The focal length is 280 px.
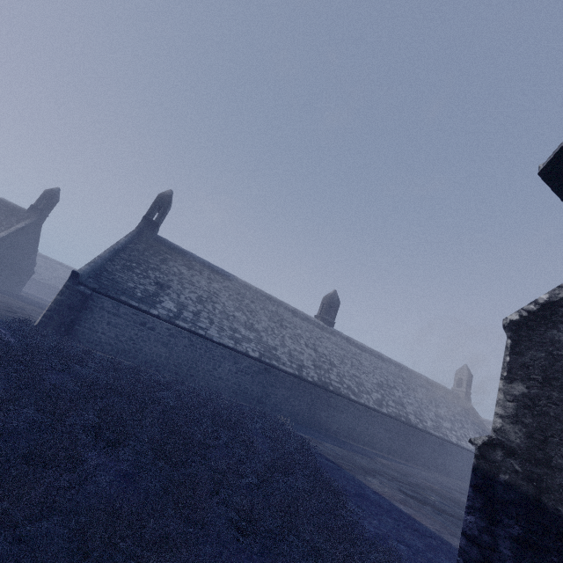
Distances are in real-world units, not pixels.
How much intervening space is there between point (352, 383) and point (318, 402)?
4.27m

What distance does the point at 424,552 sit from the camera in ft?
18.4

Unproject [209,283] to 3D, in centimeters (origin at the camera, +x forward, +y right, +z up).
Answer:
(2230, -568, -17)

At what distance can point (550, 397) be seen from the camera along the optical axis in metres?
3.70

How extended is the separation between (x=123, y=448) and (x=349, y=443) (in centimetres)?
1896

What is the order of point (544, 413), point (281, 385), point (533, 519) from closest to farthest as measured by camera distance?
point (533, 519) → point (544, 413) → point (281, 385)

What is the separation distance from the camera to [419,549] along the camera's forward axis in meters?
5.69

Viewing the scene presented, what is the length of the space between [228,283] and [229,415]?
15667 mm

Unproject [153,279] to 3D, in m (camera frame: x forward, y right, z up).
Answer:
(18.75, -8.53, 0.15)

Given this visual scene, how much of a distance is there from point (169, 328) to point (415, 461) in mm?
22863

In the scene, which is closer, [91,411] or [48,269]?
[91,411]

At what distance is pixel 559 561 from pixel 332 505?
310 centimetres

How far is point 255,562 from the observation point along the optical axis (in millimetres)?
3283

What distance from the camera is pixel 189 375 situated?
16.9m

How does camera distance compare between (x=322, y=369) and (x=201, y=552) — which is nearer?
(x=201, y=552)

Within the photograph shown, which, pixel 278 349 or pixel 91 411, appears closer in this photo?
pixel 91 411

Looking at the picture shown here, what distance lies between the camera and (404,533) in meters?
6.25

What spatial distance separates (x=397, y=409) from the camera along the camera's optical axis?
24.4 meters

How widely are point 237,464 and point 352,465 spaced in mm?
9071

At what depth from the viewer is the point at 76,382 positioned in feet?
19.9

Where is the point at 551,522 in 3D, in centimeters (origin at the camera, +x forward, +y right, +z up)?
(321, 308, -275)

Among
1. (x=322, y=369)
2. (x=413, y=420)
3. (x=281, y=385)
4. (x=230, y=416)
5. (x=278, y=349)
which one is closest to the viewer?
(x=230, y=416)

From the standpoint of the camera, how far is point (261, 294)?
26484mm
